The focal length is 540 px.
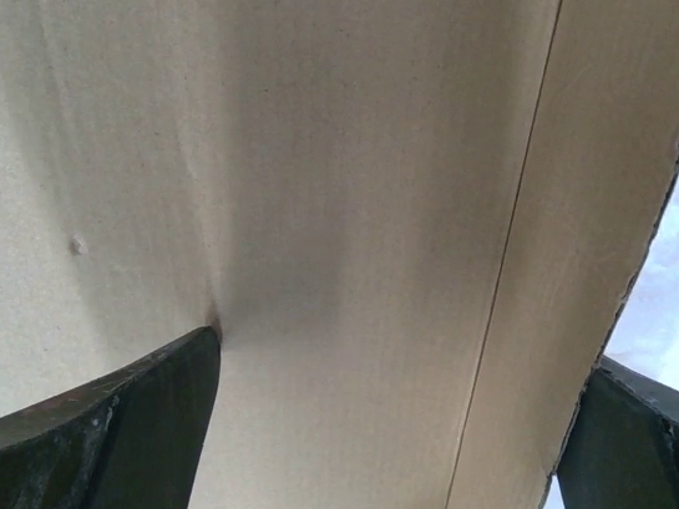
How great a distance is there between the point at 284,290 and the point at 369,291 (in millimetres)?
24

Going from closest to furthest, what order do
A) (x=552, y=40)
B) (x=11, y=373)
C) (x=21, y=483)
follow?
(x=21, y=483), (x=552, y=40), (x=11, y=373)

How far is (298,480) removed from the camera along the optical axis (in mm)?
197

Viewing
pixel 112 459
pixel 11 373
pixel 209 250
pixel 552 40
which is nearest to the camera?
pixel 112 459

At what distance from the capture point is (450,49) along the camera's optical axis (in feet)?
0.406

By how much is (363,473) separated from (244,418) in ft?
0.165

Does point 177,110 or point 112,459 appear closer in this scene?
point 112,459

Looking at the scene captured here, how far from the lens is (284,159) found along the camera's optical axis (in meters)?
0.138

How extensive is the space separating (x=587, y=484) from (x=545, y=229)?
65 millimetres

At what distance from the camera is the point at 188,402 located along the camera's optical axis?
0.125 meters

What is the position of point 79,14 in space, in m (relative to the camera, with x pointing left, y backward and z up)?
(0.056, -0.123, 0.052)

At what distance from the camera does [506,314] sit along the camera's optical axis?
15.5 centimetres

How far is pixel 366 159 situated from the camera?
0.137 metres

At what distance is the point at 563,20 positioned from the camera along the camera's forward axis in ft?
0.388

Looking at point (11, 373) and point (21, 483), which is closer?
point (21, 483)

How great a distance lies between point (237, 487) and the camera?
196 mm

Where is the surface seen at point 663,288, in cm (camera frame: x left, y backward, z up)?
(-9.6, -15.1, -1.0)

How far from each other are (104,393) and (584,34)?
12.4 centimetres

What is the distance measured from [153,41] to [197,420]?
88mm

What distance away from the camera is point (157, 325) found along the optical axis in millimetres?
160

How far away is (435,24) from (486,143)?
3.1cm

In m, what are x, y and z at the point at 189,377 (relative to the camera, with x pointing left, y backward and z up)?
(0.034, -0.126, -0.028)

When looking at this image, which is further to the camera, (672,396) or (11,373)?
(11,373)
